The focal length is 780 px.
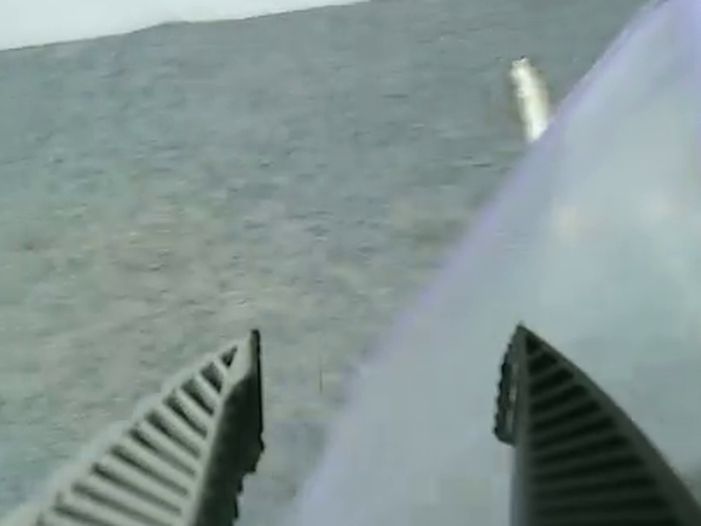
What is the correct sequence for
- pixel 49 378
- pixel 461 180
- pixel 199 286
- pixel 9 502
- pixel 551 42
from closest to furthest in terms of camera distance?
pixel 9 502
pixel 49 378
pixel 199 286
pixel 461 180
pixel 551 42

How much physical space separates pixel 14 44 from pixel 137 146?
0.155m

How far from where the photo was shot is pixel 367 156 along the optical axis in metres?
0.429

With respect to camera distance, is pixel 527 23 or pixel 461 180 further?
pixel 527 23

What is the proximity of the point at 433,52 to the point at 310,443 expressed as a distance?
0.885 ft

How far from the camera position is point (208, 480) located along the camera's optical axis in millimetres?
95

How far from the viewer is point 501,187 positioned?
1.333 ft

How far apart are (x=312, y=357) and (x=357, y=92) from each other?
187mm

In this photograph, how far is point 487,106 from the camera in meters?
0.448

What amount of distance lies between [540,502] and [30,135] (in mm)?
444

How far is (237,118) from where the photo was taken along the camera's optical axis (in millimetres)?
459

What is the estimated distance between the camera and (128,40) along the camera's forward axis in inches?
20.56

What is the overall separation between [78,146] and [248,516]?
0.256 meters

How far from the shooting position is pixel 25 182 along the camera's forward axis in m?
0.438

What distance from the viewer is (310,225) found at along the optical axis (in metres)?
0.399

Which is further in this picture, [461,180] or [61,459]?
[461,180]

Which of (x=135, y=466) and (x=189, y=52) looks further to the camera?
(x=189, y=52)

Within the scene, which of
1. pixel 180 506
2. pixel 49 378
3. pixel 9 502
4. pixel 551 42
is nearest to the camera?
pixel 180 506

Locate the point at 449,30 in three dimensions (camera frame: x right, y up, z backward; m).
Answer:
(0.063, 0.149, -0.497)

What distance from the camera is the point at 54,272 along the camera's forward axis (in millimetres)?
392

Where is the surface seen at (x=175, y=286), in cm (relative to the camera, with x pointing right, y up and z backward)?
(-8.6, -1.1, -38.0)

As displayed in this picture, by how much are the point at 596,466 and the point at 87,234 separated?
355mm

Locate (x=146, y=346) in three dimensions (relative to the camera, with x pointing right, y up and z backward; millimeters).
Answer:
(-94, -38, -358)
